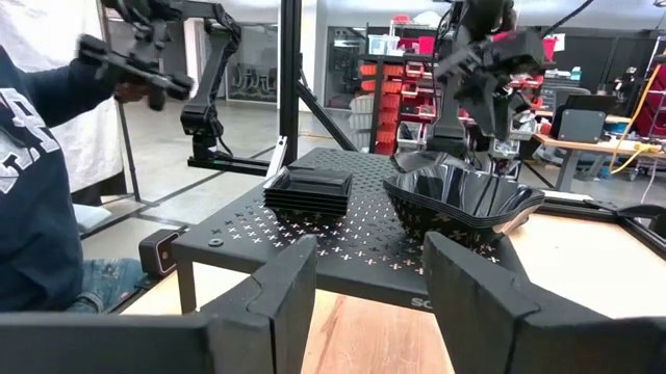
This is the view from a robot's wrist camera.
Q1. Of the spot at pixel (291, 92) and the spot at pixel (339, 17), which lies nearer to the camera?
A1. spot at pixel (291, 92)

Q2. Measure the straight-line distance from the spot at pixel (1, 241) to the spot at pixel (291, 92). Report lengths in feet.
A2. 1.8

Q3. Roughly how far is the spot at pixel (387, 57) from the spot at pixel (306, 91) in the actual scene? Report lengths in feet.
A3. 7.2

